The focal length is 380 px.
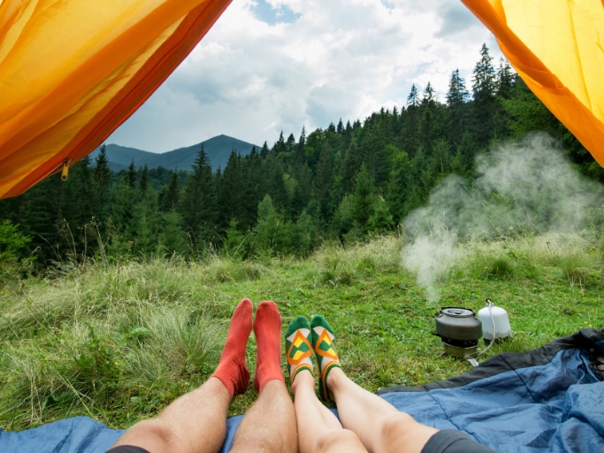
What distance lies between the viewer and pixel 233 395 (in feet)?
5.57

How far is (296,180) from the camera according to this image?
137 ft

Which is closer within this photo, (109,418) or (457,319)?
(109,418)

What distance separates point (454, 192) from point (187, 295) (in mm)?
10640

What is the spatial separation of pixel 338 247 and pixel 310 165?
4940cm

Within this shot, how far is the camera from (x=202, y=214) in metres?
31.4

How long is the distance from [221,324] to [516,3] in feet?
8.28

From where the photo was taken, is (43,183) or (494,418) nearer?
(494,418)

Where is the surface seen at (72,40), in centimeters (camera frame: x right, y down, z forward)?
(-73, -59, 116)

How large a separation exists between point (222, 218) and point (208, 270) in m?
29.6

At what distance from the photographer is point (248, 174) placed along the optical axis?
1440 inches

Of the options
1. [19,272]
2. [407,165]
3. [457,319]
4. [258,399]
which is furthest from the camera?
[407,165]

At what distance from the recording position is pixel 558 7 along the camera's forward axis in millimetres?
1815

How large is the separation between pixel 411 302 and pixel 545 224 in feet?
22.7

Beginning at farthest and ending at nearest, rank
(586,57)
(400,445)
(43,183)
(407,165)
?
(407,165) → (43,183) → (586,57) → (400,445)

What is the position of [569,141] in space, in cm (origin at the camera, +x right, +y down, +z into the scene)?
(687, -220, 1035)

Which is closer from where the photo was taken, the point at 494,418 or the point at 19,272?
the point at 494,418

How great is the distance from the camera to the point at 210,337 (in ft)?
7.25

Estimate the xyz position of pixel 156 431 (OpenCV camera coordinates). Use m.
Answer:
(-0.42, 0.59, 1.07)

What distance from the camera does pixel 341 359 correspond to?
86.5 inches

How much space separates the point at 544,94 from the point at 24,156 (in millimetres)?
1964

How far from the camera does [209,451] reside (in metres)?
1.20

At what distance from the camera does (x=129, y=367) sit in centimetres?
188
